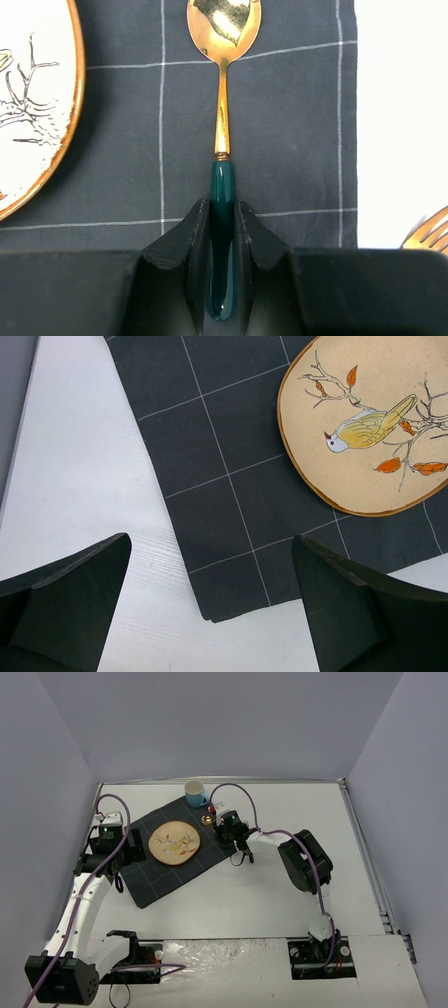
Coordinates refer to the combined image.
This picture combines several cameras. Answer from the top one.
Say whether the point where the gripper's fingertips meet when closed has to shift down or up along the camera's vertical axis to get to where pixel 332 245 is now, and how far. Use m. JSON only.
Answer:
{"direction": "down", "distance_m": 0.022}

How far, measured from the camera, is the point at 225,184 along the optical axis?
140 mm

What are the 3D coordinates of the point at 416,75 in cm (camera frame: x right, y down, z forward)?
(10.9, -5.1, 15.3)

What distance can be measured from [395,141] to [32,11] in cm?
21.0

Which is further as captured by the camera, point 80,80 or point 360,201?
point 360,201

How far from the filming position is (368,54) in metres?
0.153

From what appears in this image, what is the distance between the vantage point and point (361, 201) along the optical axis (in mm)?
150

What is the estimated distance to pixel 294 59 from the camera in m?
0.152

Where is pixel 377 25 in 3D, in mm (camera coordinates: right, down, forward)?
(88, -80, 154)

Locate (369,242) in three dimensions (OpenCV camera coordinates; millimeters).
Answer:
(81, 41, 150)

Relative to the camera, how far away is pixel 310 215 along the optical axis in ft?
0.490

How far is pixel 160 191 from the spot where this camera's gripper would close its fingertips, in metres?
0.034

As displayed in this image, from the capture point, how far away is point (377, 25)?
0.154 m

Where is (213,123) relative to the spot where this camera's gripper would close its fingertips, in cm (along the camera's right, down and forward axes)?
(-0.4, -4.5, 0.2)

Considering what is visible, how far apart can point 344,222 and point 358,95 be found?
71 mm

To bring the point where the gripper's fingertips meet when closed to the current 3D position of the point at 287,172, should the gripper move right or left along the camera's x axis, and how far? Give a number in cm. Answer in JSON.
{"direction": "right", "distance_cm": 3.6}

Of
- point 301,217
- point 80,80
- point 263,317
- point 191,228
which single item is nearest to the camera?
point 263,317

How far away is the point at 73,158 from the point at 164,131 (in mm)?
52

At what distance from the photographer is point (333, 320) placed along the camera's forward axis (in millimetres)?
29

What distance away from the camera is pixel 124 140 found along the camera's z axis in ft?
0.494

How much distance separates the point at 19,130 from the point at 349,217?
18.3cm

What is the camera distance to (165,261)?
6.8 centimetres

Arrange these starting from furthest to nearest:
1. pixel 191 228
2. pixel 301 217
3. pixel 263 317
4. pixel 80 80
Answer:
pixel 301 217 > pixel 80 80 > pixel 191 228 > pixel 263 317

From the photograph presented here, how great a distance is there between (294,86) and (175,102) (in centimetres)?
6.6

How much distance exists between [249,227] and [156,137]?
7.8cm

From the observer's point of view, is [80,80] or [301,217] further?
[301,217]

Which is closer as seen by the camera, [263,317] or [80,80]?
[263,317]
